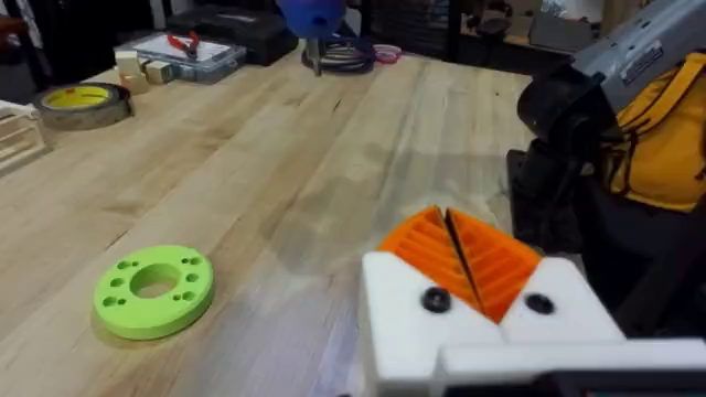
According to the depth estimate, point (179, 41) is 28.9 in from the camera.
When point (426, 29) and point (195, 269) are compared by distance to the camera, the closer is point (195, 269).
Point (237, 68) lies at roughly 30.3 in from the camera.
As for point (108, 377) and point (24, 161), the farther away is point (24, 161).
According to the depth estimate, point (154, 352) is 11.7 in from the camera.
